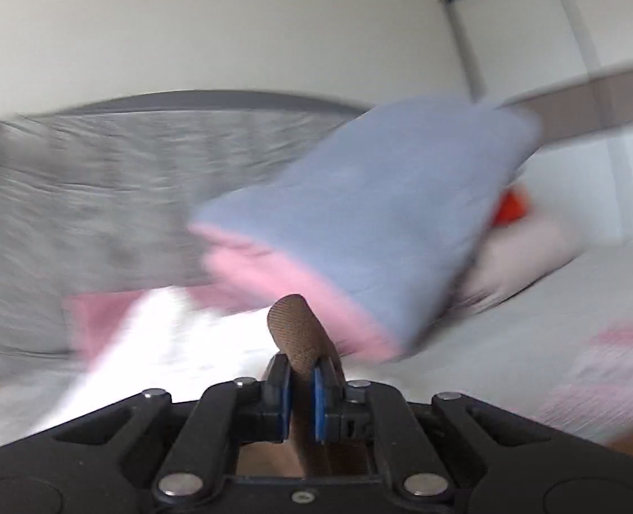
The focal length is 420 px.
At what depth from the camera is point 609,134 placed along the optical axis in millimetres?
1590

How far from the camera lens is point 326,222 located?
700 mm

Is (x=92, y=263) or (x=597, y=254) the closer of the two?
(x=92, y=263)

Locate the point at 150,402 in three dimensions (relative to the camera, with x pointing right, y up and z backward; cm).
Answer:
(-3.9, -3.4, -8.9)

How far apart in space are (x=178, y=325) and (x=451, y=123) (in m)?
0.738

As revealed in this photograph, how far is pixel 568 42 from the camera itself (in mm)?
1630

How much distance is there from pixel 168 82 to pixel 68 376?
81.6cm

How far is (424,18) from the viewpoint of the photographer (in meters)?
1.943

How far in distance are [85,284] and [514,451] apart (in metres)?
0.892

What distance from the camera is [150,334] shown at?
0.380 metres

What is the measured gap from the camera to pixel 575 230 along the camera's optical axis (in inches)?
71.82

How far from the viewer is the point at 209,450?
0.228 ft

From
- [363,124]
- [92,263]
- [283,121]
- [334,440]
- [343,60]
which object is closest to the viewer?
[334,440]

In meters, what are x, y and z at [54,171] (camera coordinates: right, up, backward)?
(-0.578, 0.193, -0.788)

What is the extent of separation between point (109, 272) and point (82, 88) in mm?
503

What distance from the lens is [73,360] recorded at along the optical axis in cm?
72.4

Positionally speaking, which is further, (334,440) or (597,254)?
(597,254)

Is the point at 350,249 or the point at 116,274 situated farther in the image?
the point at 116,274

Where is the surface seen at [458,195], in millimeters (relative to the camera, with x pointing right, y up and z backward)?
(256, 111, -723)

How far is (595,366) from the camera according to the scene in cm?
37.3

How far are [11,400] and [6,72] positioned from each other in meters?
0.793

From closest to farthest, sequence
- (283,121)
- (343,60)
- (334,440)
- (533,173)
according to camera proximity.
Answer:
(334,440) < (283,121) < (343,60) < (533,173)

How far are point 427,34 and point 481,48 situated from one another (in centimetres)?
36.1
